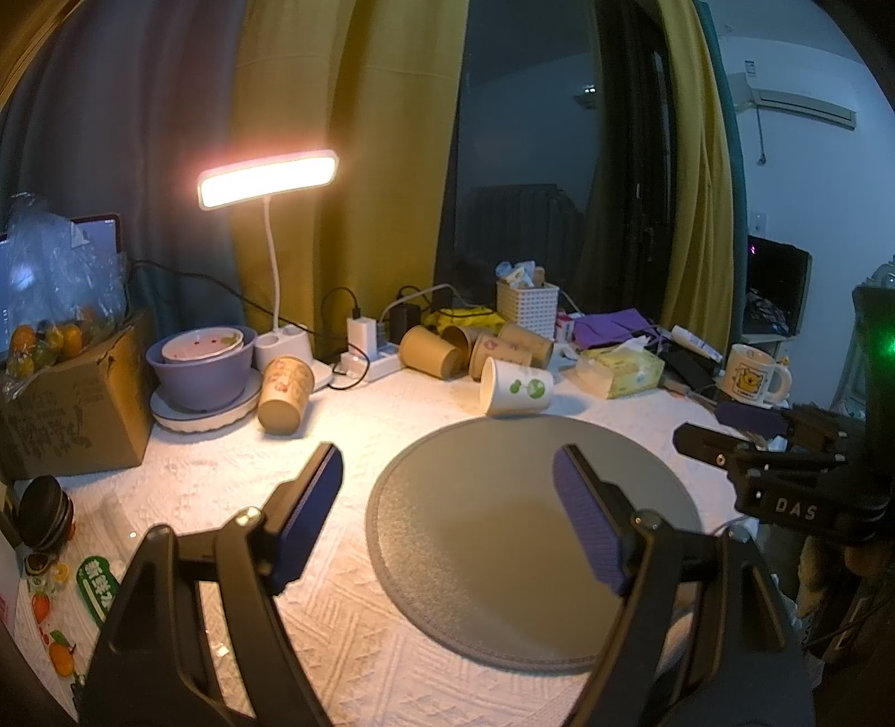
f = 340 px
For someone facing the lens head-on, which arm, right or left, would have to reach across their body to touch the desk lamp? -> Left
To swap the places of the brown paper cup seen at (424, 352) and the desk lamp, which way in the image must the brown paper cup seen at (424, 352) move, left or right? -> Left
If a lamp at the camera lit two equally pale objects, which would get less light, the brown paper cup seen at (424, 352) or the desk lamp? -> The brown paper cup
If the arm drove the camera straight at either of the desk lamp or the white cup seen at (510, 387) at the same speed, which would leave less time to stop before impact? -> The desk lamp
